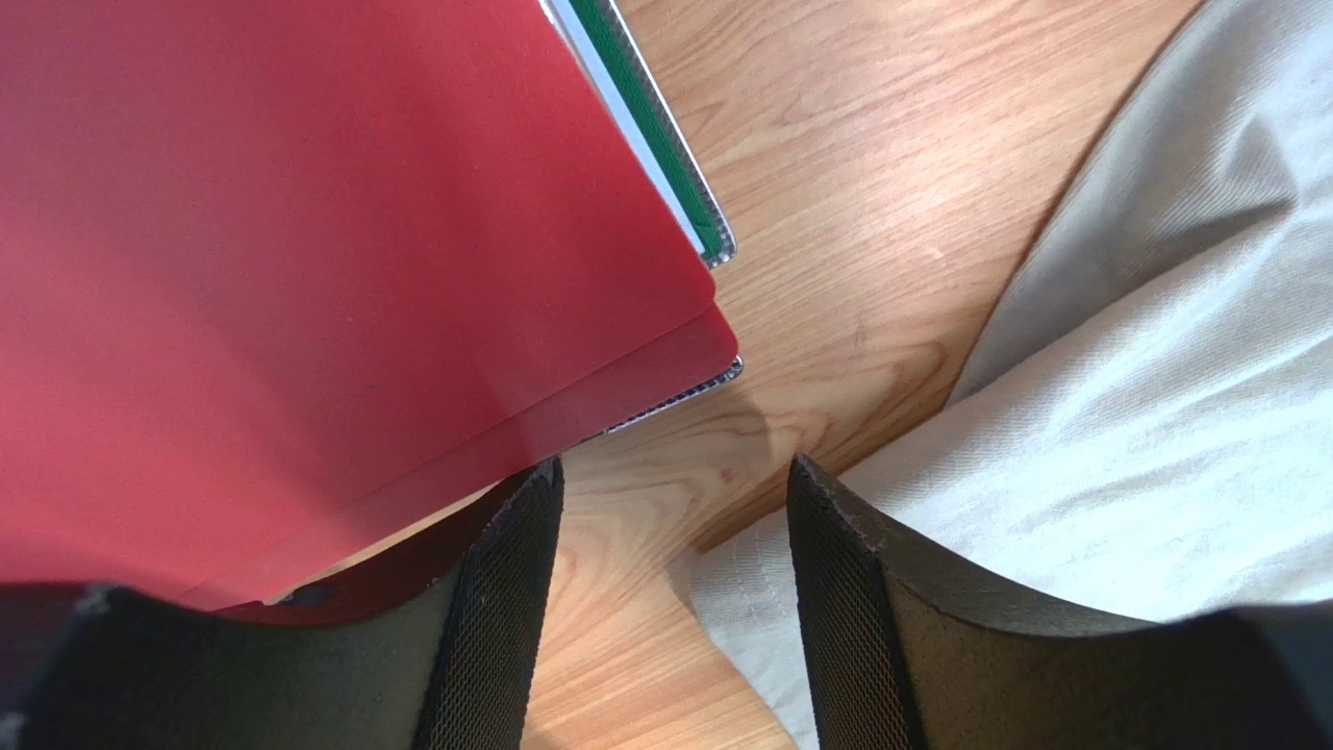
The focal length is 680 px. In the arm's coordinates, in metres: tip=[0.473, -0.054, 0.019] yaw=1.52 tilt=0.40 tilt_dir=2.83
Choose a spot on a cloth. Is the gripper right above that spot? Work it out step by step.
Cloth: at (1117, 467)
Spot straight below the gripper: (669, 451)
Error right in the picture ≈ 0.118 m
Error up in the picture ≈ -0.013 m
Picture right, in the arm's axes = (cos(yaw), sin(yaw)) = (cos(1.52), sin(1.52)) = (0.051, 0.999)
Picture up, in the arm's axes = (-sin(yaw), cos(yaw)) = (-0.999, 0.051)
Move = error right · picture right + error up · picture up = 0.118 · (0.051, 0.999) + (-0.013) · (-0.999, 0.051) = (0.019, 0.117) m
Goal = tip + move = (0.473, -0.054) + (0.019, 0.117) = (0.492, 0.063) m
Distance to move = √(0.019² + 0.117²) = 0.119 m
Lined up (within 0.02 m)? 0.119 ≥ 0.02, so no
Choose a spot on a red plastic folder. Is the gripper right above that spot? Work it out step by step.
Red plastic folder: at (358, 284)
Spot straight below the gripper: (669, 451)
Error right in the picture ≈ -0.045 m
Error up in the picture ≈ 0.057 m
Picture right, in the arm's axes = (cos(yaw), sin(yaw)) = (cos(1.52), sin(1.52)) = (0.051, 0.999)
Picture up, in the arm's axes = (-sin(yaw), cos(yaw)) = (-0.999, 0.051)
Move = error right · picture right + error up · picture up = -0.045 · (0.051, 0.999) + 0.057 · (-0.999, 0.051) = (-0.059, -0.042) m
Goal = tip + move = (0.473, -0.054) + (-0.059, -0.042) = (0.414, -0.096) m
Distance to move = √((-0.059)² + (-0.042)²) = 0.072 m
Lined up (within 0.02 m)? 0.072 ≥ 0.02, so no
